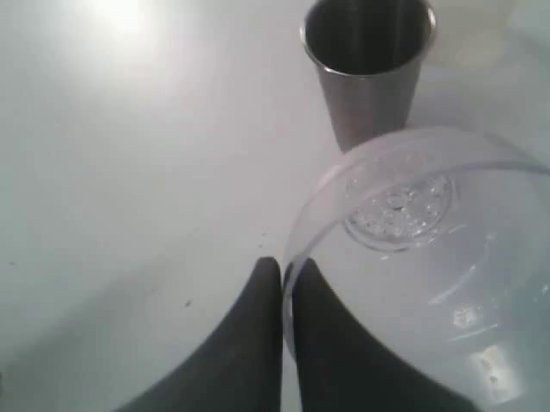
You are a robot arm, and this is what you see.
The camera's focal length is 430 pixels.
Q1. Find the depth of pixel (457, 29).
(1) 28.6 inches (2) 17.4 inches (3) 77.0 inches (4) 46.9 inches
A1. 2

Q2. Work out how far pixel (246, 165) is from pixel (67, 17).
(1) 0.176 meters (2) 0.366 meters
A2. 2

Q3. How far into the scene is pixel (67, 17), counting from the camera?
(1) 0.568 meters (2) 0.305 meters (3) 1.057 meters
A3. 1

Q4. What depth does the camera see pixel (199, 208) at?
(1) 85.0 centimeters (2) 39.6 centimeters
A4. 2

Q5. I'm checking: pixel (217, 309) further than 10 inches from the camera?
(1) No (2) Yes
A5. 2

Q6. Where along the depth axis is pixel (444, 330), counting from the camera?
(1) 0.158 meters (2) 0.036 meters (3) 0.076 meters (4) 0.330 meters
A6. 1

